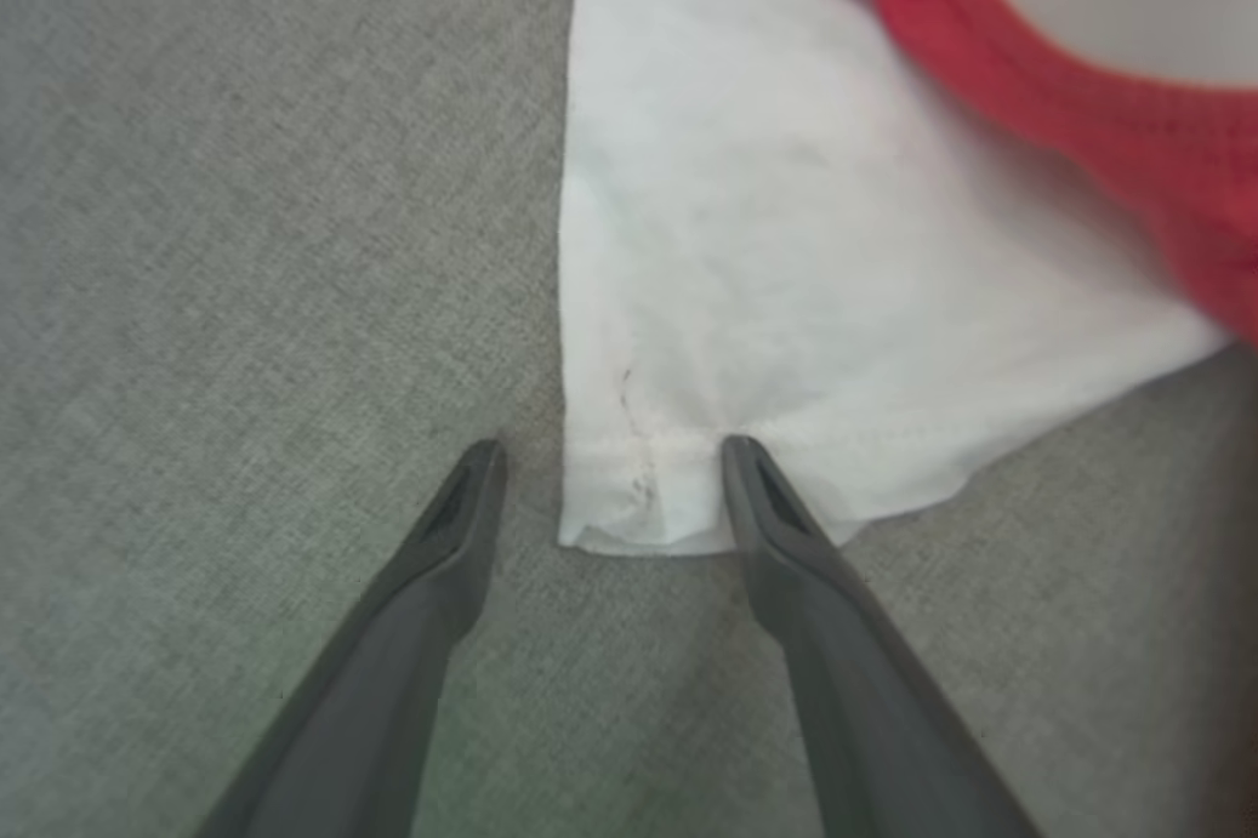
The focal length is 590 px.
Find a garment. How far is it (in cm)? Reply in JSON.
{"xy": [865, 292], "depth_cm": 9.6}
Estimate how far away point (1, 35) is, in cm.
10.0
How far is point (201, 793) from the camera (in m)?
0.089
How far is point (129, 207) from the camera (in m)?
0.096
